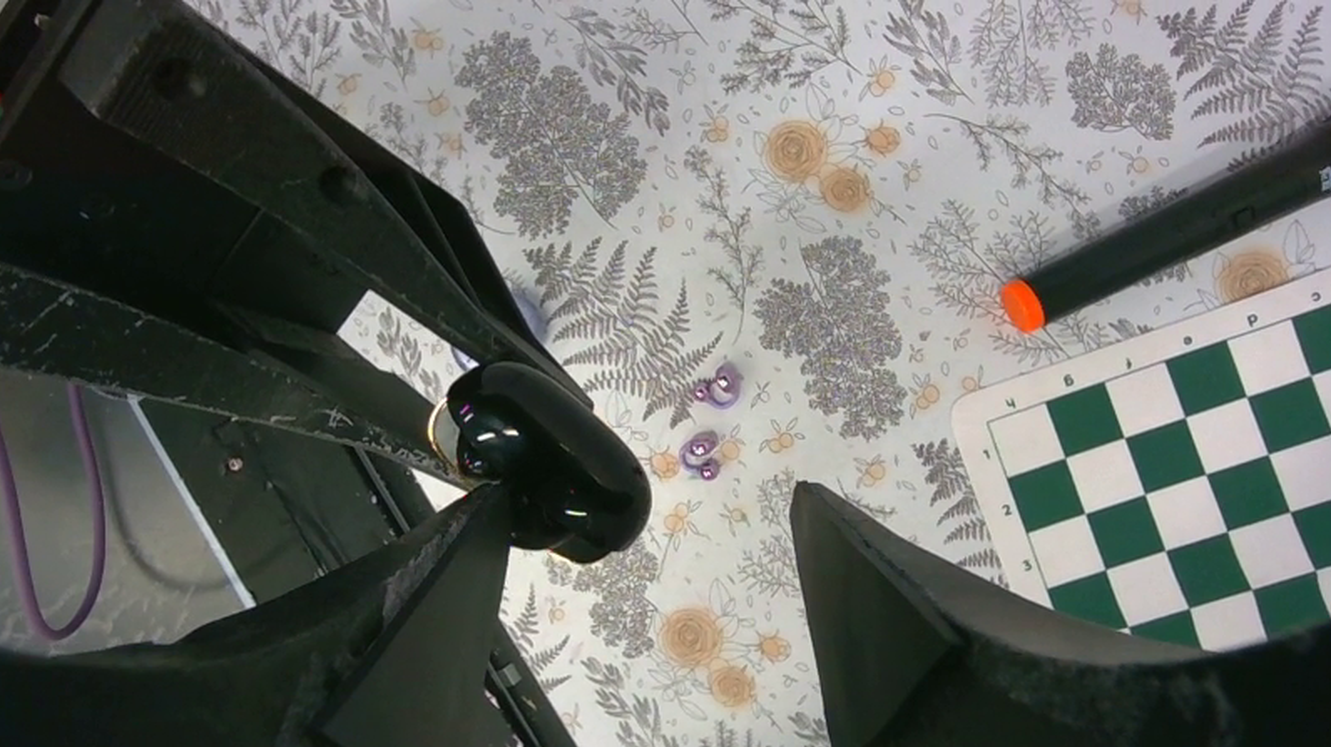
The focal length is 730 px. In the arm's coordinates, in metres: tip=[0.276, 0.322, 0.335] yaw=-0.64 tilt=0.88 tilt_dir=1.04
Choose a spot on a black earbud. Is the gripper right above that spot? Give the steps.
Black earbud: pixel (535, 443)
Going straight down, the gripper lands at: (652, 495)
Gap right in the picture ≈ -0.024 m
Gap up in the picture ≈ 0.012 m
Picture right, in the arm's axes = (cos(yaw), sin(yaw)) = (cos(-0.64), sin(-0.64)) = (0.802, -0.597)
Picture up, in the arm's axes = (-sin(yaw), cos(yaw)) = (0.597, 0.802)
Move = gap right × picture right + gap up × picture up = -0.024 × (0.802, -0.597) + 0.012 × (0.597, 0.802) = (-0.012, 0.024) m
New position = tip + move = (0.276, 0.322) + (-0.012, 0.024) = (0.264, 0.346) m
Distance to move = √((-0.012)² + 0.024²) = 0.027 m
Lined up (within 0.02 m)? 0.027 ≥ 0.02, so no
